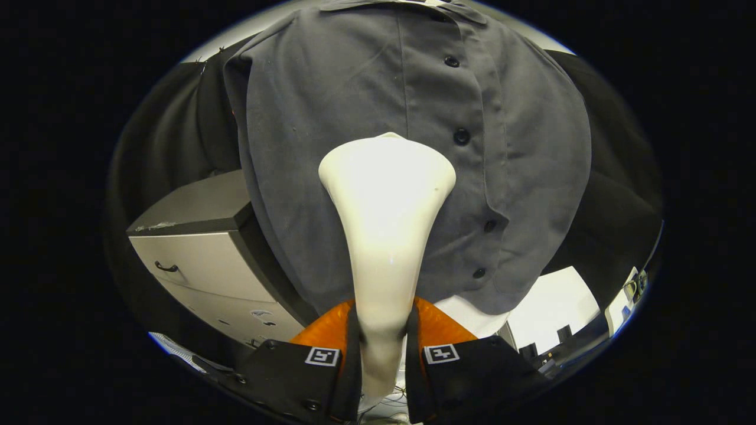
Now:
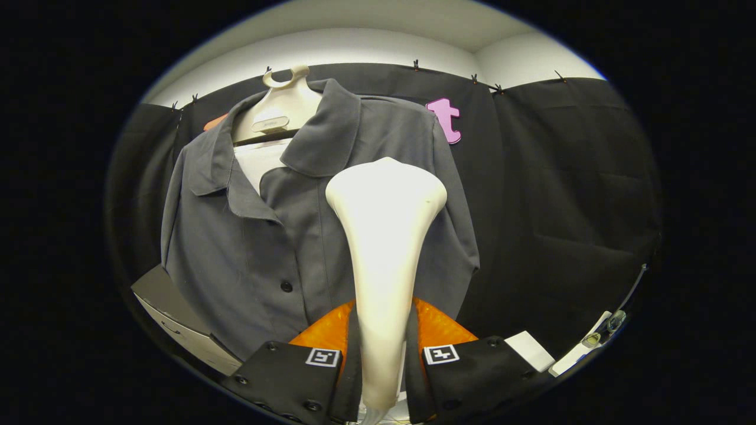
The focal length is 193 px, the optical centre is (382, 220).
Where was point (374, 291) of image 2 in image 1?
moved
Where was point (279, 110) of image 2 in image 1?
out of view
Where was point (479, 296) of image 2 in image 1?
hidden
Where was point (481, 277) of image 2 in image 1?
hidden
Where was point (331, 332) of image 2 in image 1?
on the gripper
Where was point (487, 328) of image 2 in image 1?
hidden
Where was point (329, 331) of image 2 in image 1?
on the gripper
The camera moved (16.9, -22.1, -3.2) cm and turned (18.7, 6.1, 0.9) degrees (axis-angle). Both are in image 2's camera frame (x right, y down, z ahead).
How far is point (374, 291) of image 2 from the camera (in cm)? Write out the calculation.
Match in image 1: it moved, so can't triangulate
Depth by eye: about 11.3 cm
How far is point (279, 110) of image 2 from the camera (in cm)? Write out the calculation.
Match in image 1: out of view, so can't triangulate
Depth by eye: about 18.5 cm
